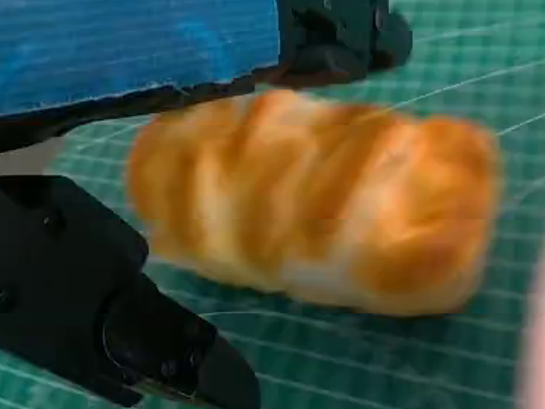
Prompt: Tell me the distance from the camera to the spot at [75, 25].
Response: 2.4 in

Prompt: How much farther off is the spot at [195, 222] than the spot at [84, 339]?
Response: 3.0 in

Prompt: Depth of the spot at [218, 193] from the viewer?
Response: 6.2 in

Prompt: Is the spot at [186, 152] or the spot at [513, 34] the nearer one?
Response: the spot at [186, 152]

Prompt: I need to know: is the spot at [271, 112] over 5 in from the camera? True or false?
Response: true

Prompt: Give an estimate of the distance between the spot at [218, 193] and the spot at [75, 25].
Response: 3.9 in

